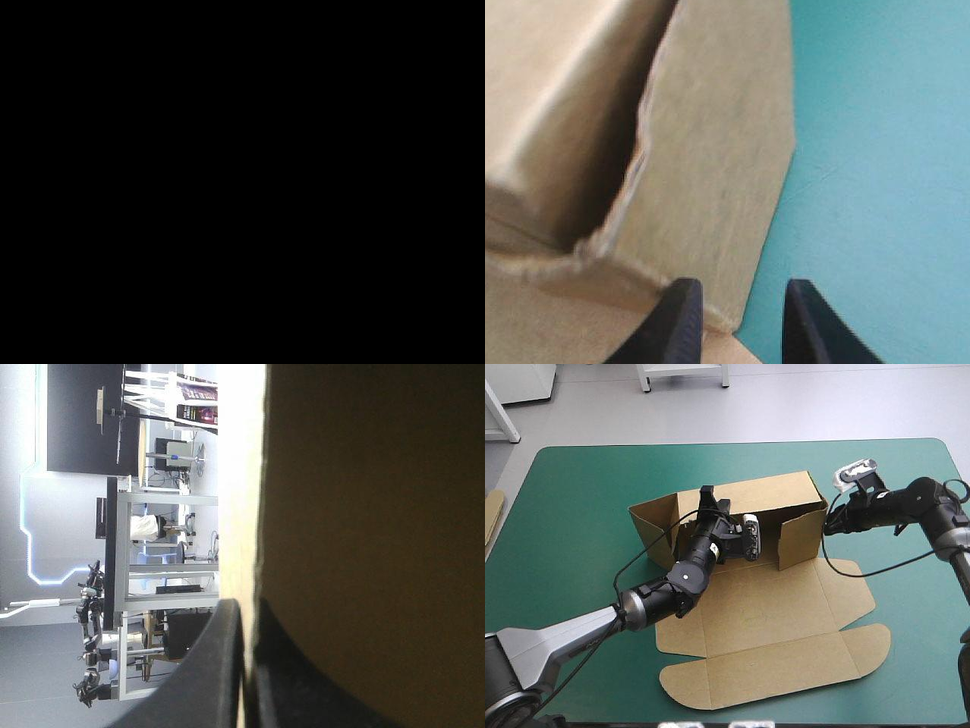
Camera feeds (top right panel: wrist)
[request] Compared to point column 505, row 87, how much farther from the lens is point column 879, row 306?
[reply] 167 mm
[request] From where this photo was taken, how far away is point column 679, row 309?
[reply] 100 mm
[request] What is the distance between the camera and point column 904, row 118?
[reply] 281 mm
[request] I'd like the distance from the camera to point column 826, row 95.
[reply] 291 mm
